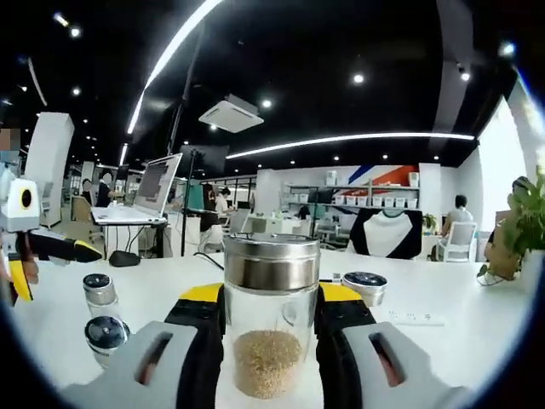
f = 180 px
Query: Which is farther out, pixel (182, 215) or pixel (206, 83)?
Result: The more distant is pixel (206, 83).
Query: Let me know the depth of pixel (254, 112). No need to be exact.
Result: The depth is 287 cm.
Query: Given 100 cm, is pixel (174, 251) nearer the camera than that?
Result: no
Query: Which object lies further away from the lens, pixel (399, 259) or pixel (304, 85)?
Result: Pixel (304, 85) is further.
Query: Looking at this photo, what's the depth of pixel (121, 219)? No need to be exact.
Result: 41 cm.
Query: Distance from pixel (174, 251) to pixel (206, 83)? No need to be exact.
Result: About 268 cm apart.
